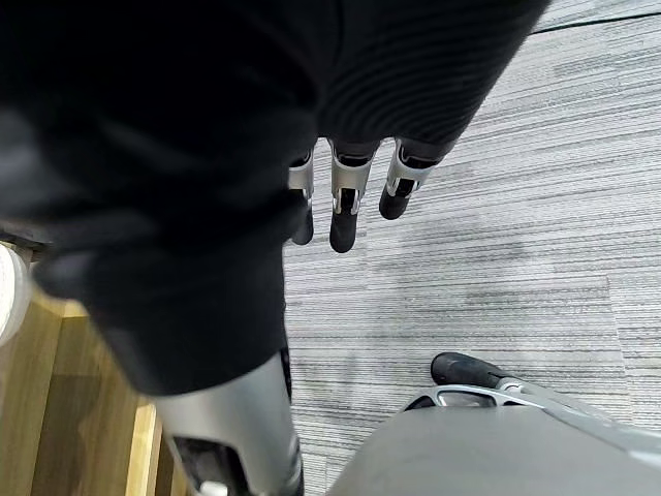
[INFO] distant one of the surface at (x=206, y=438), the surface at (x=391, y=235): The surface at (x=391, y=235)
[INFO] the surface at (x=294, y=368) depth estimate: 591 millimetres
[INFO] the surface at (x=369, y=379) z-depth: 536 millimetres
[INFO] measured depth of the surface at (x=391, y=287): 555 millimetres
